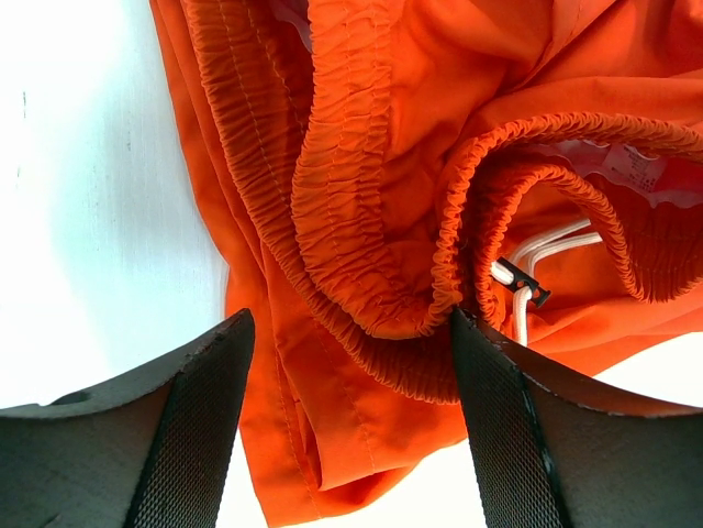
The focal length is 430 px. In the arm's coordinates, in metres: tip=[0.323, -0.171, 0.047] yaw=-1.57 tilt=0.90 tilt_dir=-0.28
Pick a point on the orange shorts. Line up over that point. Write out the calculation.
Orange shorts: pixel (367, 169)
Going straight down, the gripper lands at: (350, 317)
Offset right in the picture ≈ 0.008 m
Offset up in the picture ≈ 0.051 m
Picture right, in the arm's axes = (cos(yaw), sin(yaw)) = (cos(-1.57), sin(-1.57)) = (0.001, -1.000)
Picture up, in the arm's axes = (-sin(yaw), cos(yaw)) = (1.000, 0.001)
Move = offset right × picture right + offset up × picture up = 0.008 × (0.001, -1.000) + 0.051 × (1.000, 0.001) = (0.051, -0.008) m
New position = tip + move = (0.323, -0.171) + (0.051, -0.008) = (0.374, -0.179) m
Distance to move = √(0.051² + (-0.008)²) = 0.052 m
Lined up before the move (within 0.02 m)? 0.052 ≥ 0.02, so no
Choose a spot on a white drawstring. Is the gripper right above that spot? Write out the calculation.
White drawstring: pixel (545, 244)
Going straight down, the gripper lands at: (350, 317)
Offset right in the picture ≈ 0.091 m
Offset up in the picture ≈ 0.025 m
Picture right, in the arm's axes = (cos(yaw), sin(yaw)) = (cos(-1.57), sin(-1.57)) = (0.001, -1.000)
Picture up, in the arm's axes = (-sin(yaw), cos(yaw)) = (1.000, 0.001)
Move = offset right × picture right + offset up × picture up = 0.091 × (0.001, -1.000) + 0.025 × (1.000, 0.001) = (0.025, -0.091) m
New position = tip + move = (0.323, -0.171) + (0.025, -0.091) = (0.348, -0.262) m
Distance to move = √(0.025² + (-0.091)²) = 0.094 m
Lined up (within 0.02 m)? 0.094 ≥ 0.02, so no
